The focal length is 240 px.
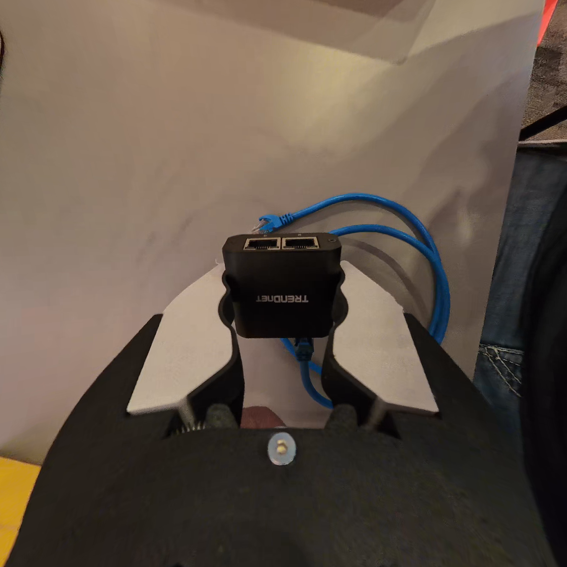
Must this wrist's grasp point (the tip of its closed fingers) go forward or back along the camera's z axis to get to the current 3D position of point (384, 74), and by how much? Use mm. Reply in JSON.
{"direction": "forward", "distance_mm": 71}

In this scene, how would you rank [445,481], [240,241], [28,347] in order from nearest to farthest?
[445,481] → [240,241] → [28,347]

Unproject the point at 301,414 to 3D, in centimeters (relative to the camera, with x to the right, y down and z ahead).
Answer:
(1.6, 11.7, 21.3)

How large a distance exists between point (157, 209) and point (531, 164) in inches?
15.16

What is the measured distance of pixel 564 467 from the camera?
0.200 metres

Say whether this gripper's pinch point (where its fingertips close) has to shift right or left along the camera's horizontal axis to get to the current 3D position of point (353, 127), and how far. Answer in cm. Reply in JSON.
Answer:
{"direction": "right", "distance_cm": 6.2}

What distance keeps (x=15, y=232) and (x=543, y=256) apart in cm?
47.8

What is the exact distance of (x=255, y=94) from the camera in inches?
8.20

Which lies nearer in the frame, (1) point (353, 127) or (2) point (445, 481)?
(2) point (445, 481)

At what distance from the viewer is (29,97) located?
0.650 feet

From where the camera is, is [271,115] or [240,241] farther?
[271,115]

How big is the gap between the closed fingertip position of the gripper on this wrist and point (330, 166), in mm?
124

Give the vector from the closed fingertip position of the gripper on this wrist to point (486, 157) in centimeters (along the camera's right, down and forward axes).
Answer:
(18.6, -10.5, 7.6)

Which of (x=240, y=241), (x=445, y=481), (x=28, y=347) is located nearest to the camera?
(x=445, y=481)

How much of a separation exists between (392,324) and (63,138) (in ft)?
0.940

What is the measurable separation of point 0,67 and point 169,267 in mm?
214

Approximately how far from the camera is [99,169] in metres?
0.202

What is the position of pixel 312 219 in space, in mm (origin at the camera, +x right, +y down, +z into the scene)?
(26, -57, 212)

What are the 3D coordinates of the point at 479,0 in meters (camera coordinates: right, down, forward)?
(0.179, -0.257, 0.216)

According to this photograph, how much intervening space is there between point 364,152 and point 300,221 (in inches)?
3.33

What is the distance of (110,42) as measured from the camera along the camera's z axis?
20.1 cm

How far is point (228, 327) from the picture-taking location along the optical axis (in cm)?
8.5

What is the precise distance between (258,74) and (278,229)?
136mm

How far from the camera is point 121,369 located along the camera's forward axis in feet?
0.227

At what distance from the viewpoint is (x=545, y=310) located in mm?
214

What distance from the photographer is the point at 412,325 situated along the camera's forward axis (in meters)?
0.084

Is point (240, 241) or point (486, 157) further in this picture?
point (486, 157)
